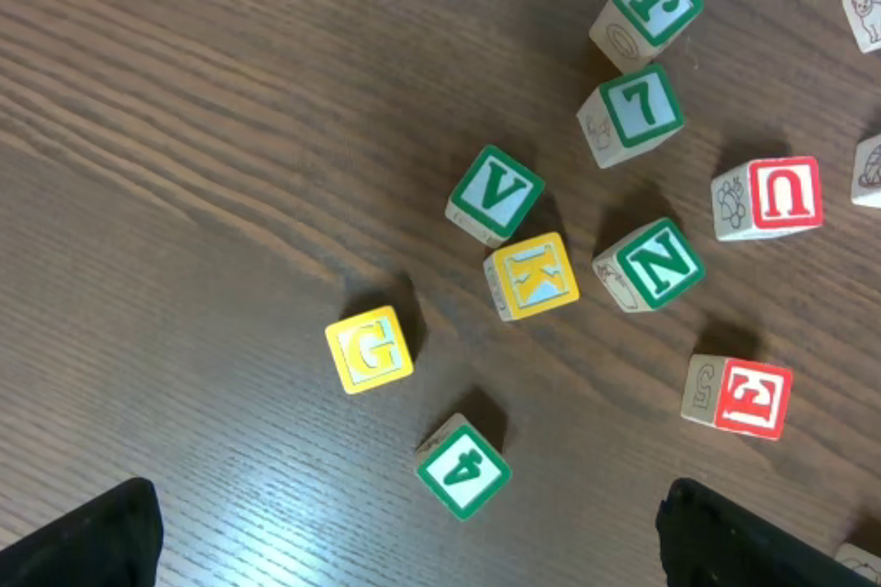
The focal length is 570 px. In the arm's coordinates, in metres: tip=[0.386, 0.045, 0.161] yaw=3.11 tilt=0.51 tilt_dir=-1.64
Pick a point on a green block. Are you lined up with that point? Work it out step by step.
Green block: at (657, 259)
Where the gripper would land: (394, 406)
Offset right in the image ≈ 0.109 m
Offset up in the image ≈ 0.065 m
Image right, in the arm's axes = (cos(yaw), sin(yaw)) = (cos(3.11), sin(3.11)) = (-1.000, 0.032)
Image up, in the arm's axes = (-sin(yaw), cos(yaw)) = (-0.032, -1.000)
Move = offset right × image right + offset up × image up = 0.109 × (-1.000, 0.032) + 0.065 × (-0.032, -1.000) = (-0.111, -0.062) m
Target = tip + move = (0.386, 0.045) + (-0.111, -0.062) = (0.275, -0.017) m
Distance to move = √((-0.111)² + (-0.062)²) = 0.127 m
Lined up (within 0.02 m)? 0.127 ≥ 0.02, so no
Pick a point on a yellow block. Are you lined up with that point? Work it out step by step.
Yellow block: at (369, 348)
Where the gripper would land: (394, 406)
Offset right in the image ≈ -0.011 m
Offset up in the image ≈ 0.027 m
Image right, in the arm's axes = (cos(yaw), sin(yaw)) = (cos(3.11), sin(3.11)) = (-1.000, 0.032)
Image up, in the arm's axes = (-sin(yaw), cos(yaw)) = (-0.032, -1.000)
Move = offset right × image right + offset up × image up = -0.011 × (-1.000, 0.032) + 0.027 × (-0.032, -1.000) = (0.010, -0.027) m
Target = tip + move = (0.386, 0.045) + (0.010, -0.027) = (0.396, 0.018) m
Distance to move = √(0.010² + (-0.027)²) = 0.029 m
Lined up (within 0.02 m)? 0.029 ≥ 0.02, so no
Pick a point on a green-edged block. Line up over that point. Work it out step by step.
Green-edged block: at (464, 471)
Where the gripper would land: (394, 406)
Offset right in the image ≈ 0.030 m
Offset up in the image ≈ -0.024 m
Image right, in the arm's axes = (cos(yaw), sin(yaw)) = (cos(3.11), sin(3.11)) = (-1.000, 0.032)
Image up, in the arm's axes = (-sin(yaw), cos(yaw)) = (-0.032, -1.000)
Move = offset right × image right + offset up × image up = 0.030 × (-1.000, 0.032) + (-0.024) × (-0.032, -1.000) = (-0.029, 0.025) m
Target = tip + move = (0.386, 0.045) + (-0.029, 0.025) = (0.357, 0.070) m
Distance to move = √((-0.029)² + 0.025²) = 0.038 m
Lined up before the move (within 0.02 m)? 0.038 ≥ 0.02, so no
